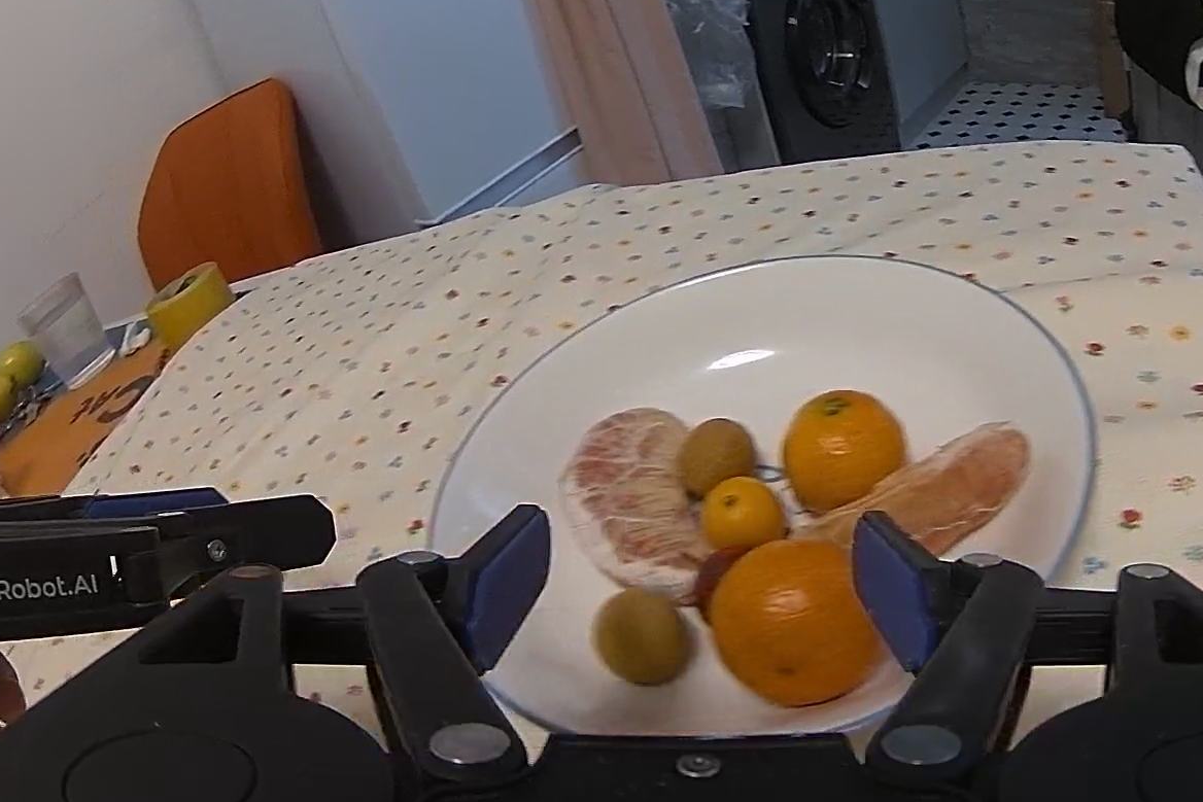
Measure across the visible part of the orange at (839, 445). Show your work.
True span: about 3.6 cm
Endpoints: (787, 476), (892, 416)
Span in pixels = sqrt((892 - 787)^2 + (476 - 416)^2) = 121 px
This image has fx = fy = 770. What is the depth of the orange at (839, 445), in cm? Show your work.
Distance = focal length * true span / span in pixels = 770 * 3.6 / 121 = 22.9 cm
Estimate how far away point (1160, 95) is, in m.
0.914
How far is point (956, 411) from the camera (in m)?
0.245
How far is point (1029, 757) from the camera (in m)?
0.052
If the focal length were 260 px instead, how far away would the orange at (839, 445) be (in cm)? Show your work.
Distance = focal length * true span / span in pixels = 260 * 3.6 / 121 = 7.7 cm
